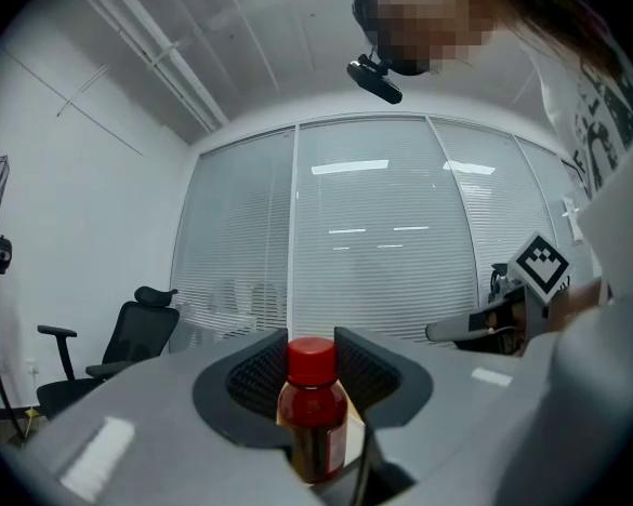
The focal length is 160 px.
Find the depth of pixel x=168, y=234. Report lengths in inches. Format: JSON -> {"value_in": 44.5}
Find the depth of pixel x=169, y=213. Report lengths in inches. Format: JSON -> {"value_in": 45.4}
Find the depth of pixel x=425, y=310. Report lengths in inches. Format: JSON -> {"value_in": 30.3}
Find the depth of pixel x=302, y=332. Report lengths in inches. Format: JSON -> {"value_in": 33.8}
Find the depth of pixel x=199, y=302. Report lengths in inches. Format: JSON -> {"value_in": 39.6}
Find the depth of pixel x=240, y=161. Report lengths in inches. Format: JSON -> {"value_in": 47.6}
